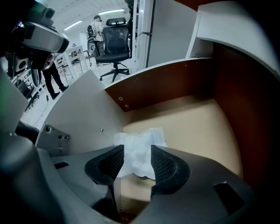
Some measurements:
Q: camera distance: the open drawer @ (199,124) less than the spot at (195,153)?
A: No
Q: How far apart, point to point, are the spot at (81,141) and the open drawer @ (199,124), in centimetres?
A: It comes to 22.4 cm.
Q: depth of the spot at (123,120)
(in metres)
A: It's roughly 0.194 m from the lens.
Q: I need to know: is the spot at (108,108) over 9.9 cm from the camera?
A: Yes
